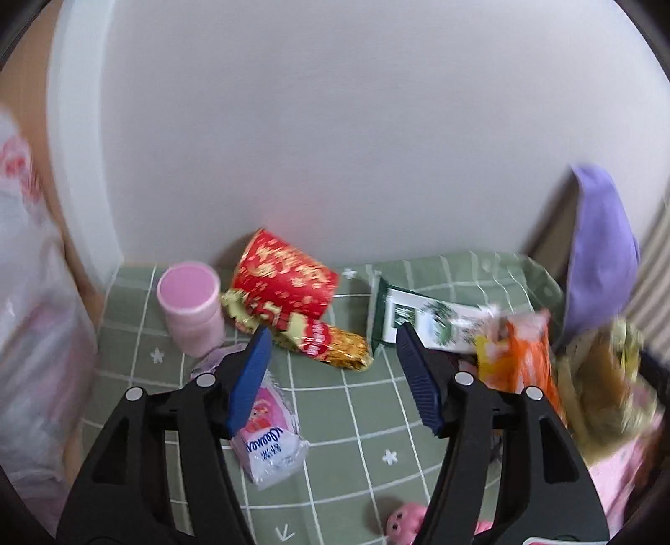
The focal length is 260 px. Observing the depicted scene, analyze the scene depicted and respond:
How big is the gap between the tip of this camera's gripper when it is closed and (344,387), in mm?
106

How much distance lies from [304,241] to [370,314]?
100mm

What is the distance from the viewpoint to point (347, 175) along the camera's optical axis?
223 millimetres

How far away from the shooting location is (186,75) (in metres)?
0.129

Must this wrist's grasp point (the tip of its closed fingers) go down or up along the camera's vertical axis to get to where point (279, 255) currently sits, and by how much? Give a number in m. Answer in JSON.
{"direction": "up", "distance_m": 0.045}

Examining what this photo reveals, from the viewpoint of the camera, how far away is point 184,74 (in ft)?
0.421

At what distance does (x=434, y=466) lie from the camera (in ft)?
0.543

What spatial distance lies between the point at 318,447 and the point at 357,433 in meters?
0.035

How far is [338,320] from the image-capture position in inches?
10.12

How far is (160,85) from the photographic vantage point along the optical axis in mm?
127

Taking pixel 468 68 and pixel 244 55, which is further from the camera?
pixel 468 68

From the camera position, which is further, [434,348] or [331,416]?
[434,348]

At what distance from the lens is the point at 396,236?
284 millimetres

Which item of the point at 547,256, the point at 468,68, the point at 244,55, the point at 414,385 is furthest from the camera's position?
the point at 547,256

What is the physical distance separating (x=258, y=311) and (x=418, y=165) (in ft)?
0.645

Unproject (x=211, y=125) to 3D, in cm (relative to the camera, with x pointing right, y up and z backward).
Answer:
(-9.5, 11.3, -16.5)

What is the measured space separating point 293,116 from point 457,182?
184 mm

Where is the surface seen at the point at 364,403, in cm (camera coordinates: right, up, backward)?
(2.9, -11.8, -20.3)

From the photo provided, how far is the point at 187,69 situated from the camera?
4.97 inches

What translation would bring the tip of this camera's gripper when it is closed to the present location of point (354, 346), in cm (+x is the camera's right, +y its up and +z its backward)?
(2.0, -3.1, -7.9)

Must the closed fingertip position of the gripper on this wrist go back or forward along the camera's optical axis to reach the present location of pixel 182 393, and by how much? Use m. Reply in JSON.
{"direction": "back", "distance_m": 0.066}

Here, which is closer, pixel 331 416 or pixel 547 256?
pixel 331 416

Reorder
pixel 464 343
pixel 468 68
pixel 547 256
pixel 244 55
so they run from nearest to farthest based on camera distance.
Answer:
1. pixel 244 55
2. pixel 468 68
3. pixel 464 343
4. pixel 547 256

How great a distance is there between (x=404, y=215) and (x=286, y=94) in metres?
0.171

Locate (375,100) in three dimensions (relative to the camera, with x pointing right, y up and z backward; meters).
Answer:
(0.036, 0.137, -0.176)

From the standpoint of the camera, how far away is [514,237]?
331 mm

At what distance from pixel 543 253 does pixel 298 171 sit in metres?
0.422
